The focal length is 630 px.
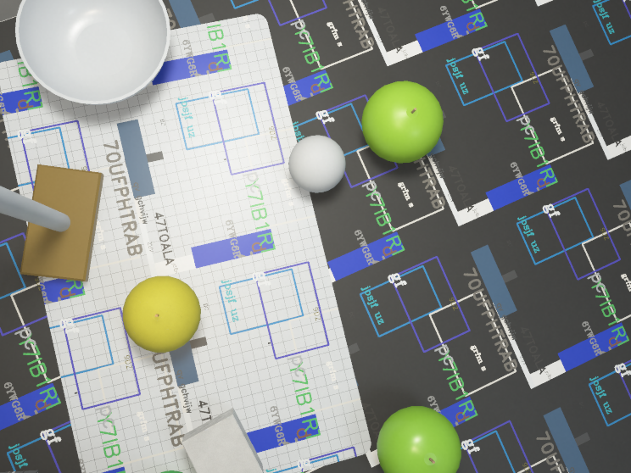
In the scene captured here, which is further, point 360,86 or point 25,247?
point 360,86

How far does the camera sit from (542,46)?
2.277 feet

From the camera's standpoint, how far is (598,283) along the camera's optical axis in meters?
0.679

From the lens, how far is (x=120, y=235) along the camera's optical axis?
62.0cm

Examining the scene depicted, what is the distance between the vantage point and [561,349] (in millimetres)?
667

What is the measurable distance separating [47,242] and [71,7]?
23.6 cm

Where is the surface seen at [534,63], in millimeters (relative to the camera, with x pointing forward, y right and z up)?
(691, 241, 190)

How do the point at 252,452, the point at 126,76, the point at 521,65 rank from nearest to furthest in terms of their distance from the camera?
the point at 252,452
the point at 126,76
the point at 521,65

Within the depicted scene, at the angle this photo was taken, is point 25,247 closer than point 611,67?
Yes

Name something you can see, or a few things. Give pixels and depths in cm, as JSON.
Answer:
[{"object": "ball", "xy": [316, 164], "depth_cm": 59.4}, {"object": "bowl", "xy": [92, 39], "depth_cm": 62.9}, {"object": "block", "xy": [222, 453], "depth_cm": 58.0}]

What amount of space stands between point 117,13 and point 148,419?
0.408 metres

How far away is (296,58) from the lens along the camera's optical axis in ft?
2.160

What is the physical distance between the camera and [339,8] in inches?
26.34

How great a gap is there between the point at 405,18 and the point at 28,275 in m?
0.471

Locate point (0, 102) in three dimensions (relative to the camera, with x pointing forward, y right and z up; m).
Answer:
(0.617, -0.312, 0.133)

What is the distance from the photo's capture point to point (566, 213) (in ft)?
2.234

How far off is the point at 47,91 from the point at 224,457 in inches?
15.68

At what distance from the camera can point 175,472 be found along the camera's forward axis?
602mm
